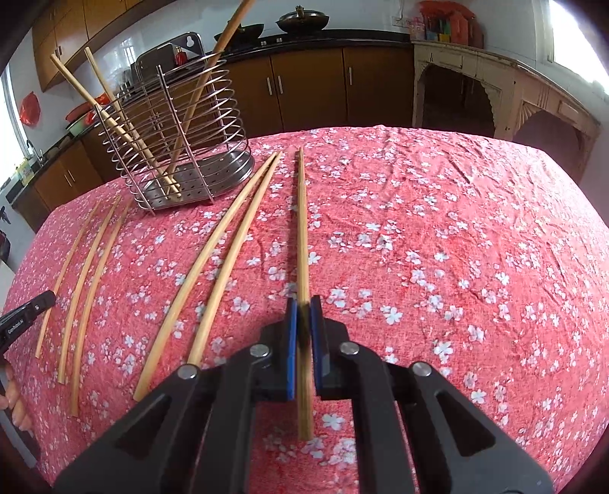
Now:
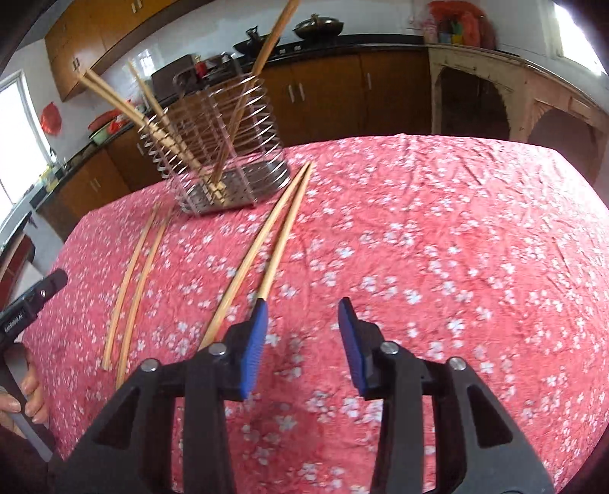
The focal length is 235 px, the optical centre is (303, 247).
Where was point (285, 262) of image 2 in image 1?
[239, 269]
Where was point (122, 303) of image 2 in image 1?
[75, 310]
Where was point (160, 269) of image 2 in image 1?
[111, 273]
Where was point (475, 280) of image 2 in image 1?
[465, 293]
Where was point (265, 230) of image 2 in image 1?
[219, 230]
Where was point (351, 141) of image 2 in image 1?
[325, 132]
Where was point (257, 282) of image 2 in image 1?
[206, 293]
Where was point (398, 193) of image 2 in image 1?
[376, 189]
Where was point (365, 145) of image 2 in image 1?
[341, 136]
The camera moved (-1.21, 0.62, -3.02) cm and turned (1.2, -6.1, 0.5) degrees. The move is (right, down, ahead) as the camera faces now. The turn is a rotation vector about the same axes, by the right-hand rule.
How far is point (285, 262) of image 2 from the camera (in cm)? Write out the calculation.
In image 1: (239, 269)
Lens distortion: small
Corrected for the turn = (239, 269) rotated by (-1.2, 6.1, -0.5) degrees = (265, 274)
Disparity in x = 265 - 285 = -20 px
Pixels from centre = 265 - 303 = -38 px
Depth = (focal length * move right - pixels from centre * move ahead) / disparity = (235 * (-1.21) - (-38) * (-3.02)) / (-20) = (-284.35 - 114.76) / (-20) = -399.11 / (-20) = 20.0 cm
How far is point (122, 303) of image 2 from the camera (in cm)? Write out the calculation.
In image 1: (75, 310)
Lens distortion: too large to triangulate
Depth: about 19.4 cm
